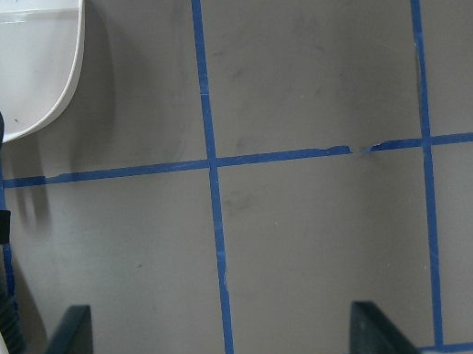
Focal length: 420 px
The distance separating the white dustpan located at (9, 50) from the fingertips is 16.2 inches.
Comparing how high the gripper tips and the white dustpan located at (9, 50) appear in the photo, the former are lower.
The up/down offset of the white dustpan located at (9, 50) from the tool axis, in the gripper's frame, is 5.9 inches up.
